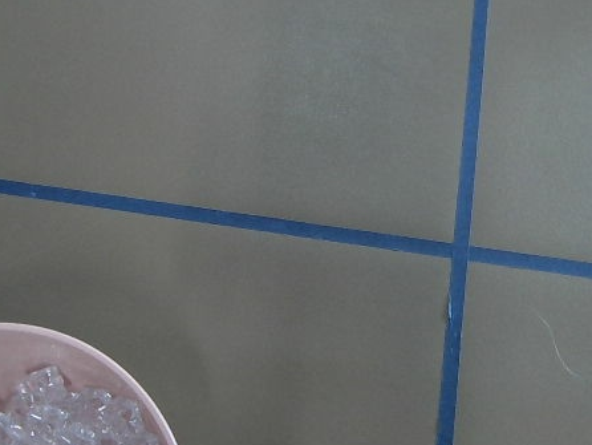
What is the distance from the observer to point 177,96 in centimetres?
43.6

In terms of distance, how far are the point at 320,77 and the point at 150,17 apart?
135mm

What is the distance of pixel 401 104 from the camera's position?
436 mm

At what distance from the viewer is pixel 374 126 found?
431 mm

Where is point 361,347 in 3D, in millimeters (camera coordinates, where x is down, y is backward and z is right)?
(79, -391, 41)

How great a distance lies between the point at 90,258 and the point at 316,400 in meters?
0.174

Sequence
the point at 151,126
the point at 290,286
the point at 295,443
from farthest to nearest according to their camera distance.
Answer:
the point at 151,126
the point at 290,286
the point at 295,443

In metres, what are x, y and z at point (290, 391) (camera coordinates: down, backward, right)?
(0.105, -0.383, -0.004)

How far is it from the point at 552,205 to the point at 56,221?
0.334m

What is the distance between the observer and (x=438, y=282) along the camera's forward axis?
40.3cm

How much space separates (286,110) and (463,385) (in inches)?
8.54

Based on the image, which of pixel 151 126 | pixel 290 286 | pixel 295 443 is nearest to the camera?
pixel 295 443

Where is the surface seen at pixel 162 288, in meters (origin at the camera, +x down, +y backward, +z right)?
(0.044, -0.398, -0.088)

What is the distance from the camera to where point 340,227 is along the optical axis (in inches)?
16.20

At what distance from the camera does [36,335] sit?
0.985ft

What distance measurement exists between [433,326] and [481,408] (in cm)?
5.7

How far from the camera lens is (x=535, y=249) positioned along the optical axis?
410 mm

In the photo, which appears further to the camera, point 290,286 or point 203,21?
point 203,21

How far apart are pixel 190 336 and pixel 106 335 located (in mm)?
54

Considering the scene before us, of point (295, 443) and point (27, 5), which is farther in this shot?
point (27, 5)

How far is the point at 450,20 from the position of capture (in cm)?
45.4

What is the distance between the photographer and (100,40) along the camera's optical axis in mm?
446
